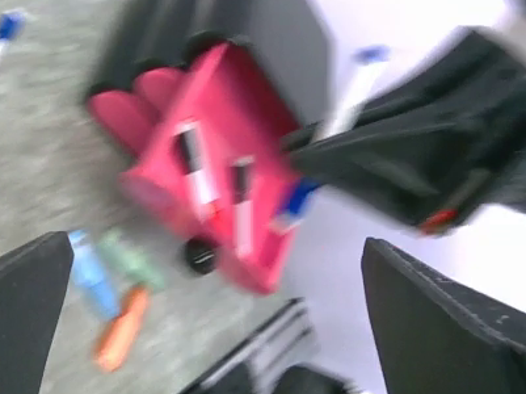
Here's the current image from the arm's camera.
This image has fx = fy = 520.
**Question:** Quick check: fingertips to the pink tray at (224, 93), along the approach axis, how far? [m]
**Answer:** Approximately 0.270m

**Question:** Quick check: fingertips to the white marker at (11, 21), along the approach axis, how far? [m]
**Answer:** Approximately 0.299m

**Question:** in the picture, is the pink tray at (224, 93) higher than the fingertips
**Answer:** Yes

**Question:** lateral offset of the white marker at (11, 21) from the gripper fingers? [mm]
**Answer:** Left 189mm

